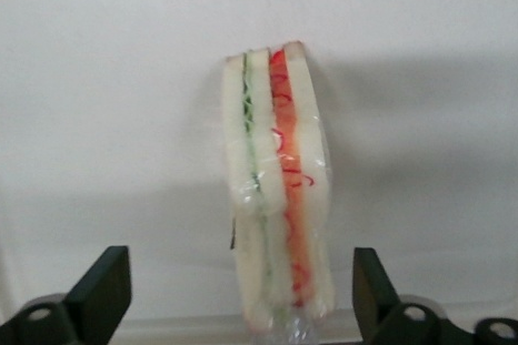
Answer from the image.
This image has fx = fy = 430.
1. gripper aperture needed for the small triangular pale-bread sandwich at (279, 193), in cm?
4.2 centimeters
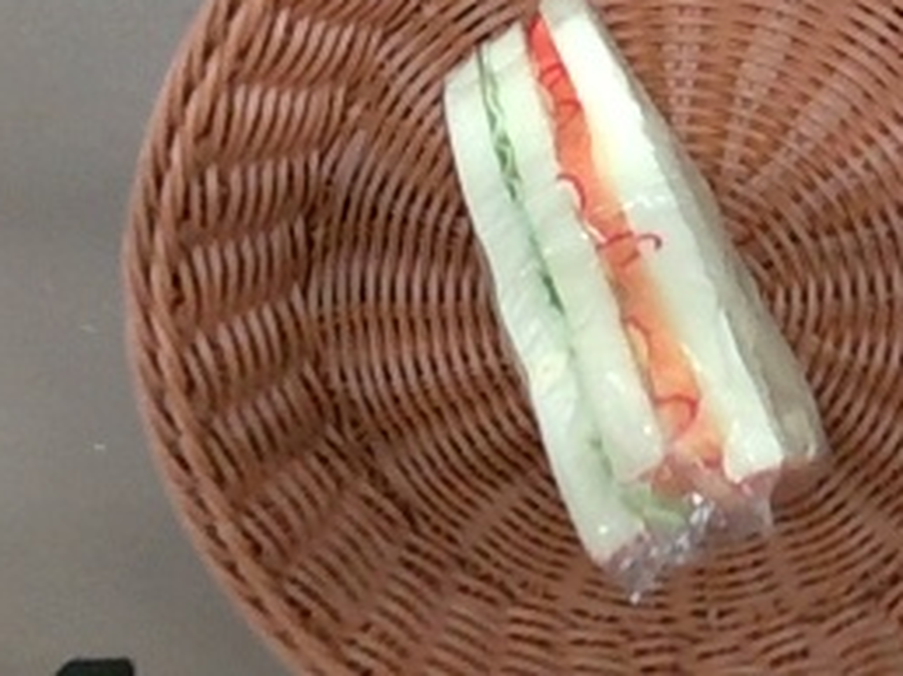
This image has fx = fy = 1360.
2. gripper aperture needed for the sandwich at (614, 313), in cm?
5.5 centimeters
